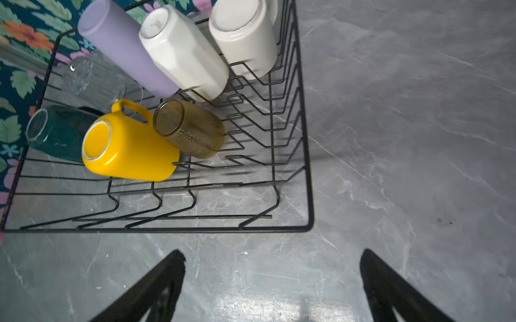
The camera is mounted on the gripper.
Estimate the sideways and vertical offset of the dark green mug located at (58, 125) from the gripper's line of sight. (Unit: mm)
297 mm to the left, then 10 mm up
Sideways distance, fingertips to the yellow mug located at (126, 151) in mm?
182 mm to the left
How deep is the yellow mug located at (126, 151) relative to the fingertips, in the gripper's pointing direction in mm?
146 mm
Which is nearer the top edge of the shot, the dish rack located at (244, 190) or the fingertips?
the dish rack located at (244, 190)
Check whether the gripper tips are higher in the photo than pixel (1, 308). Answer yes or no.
yes
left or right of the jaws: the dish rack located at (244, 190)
left
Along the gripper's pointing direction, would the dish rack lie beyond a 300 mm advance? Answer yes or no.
no
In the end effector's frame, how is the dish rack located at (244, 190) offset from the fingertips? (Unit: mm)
37 mm to the left, then 90 mm down, then 178 mm forward
